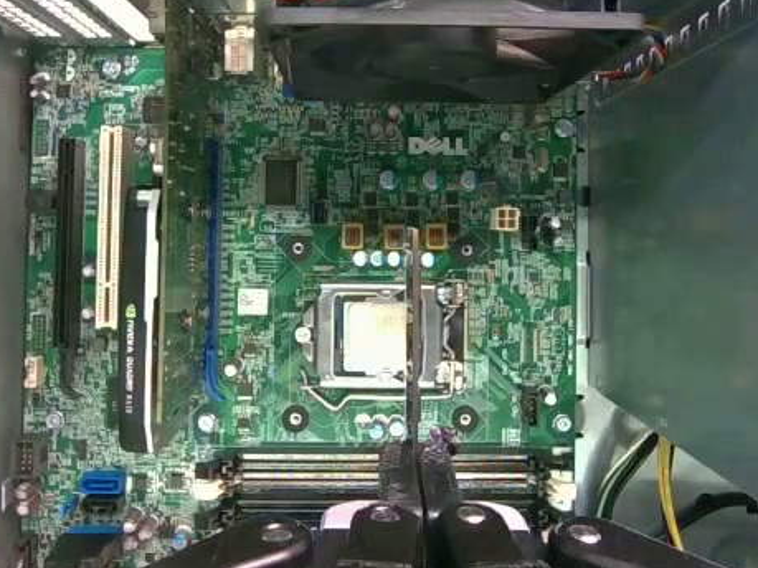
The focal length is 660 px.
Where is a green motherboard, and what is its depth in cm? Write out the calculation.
Position in the image: (289, 198)
Endpoints: (28, 288), (573, 309)
Apparent span = √((573 - 28)² + (309 - 288)²) = 545 px
True span ≈ 24.3 cm
Distance = focal length × true span / apparent span = 660 × 24.3 / 545 = 29.4 cm
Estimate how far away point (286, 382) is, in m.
0.29
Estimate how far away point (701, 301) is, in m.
0.20
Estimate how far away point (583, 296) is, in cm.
30.2
